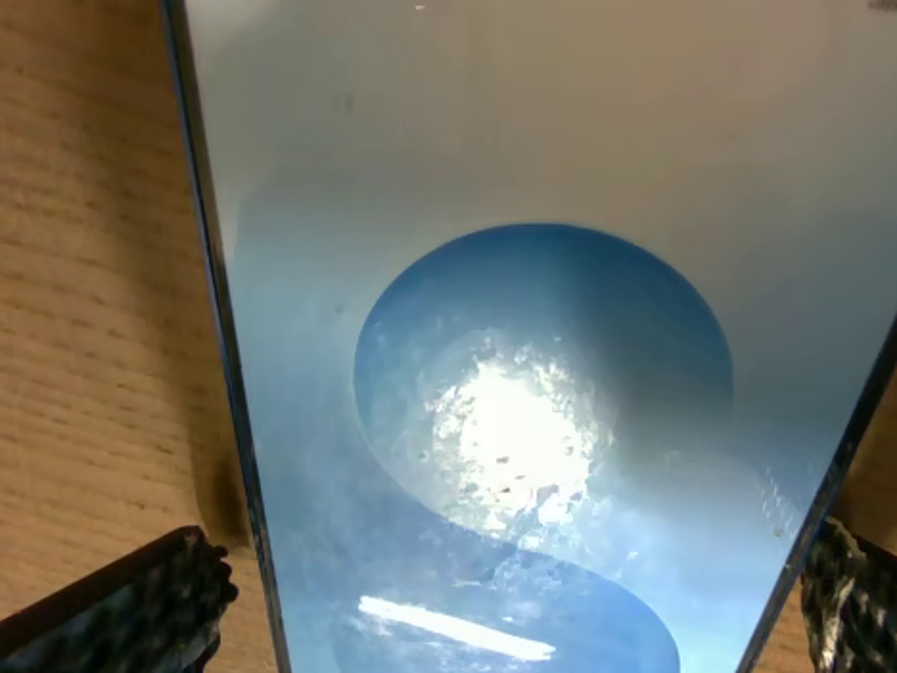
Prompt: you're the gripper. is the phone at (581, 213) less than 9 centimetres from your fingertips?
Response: yes

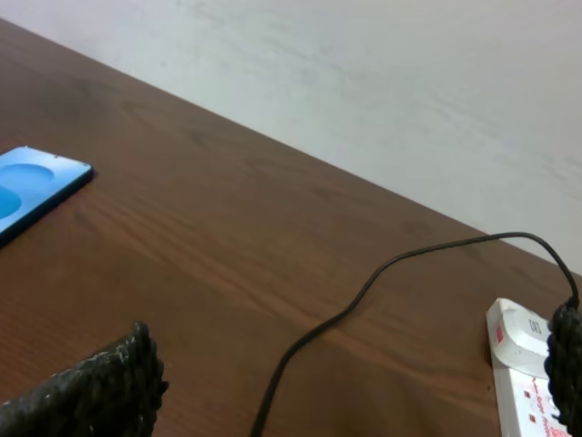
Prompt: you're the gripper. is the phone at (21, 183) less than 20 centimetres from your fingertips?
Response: no

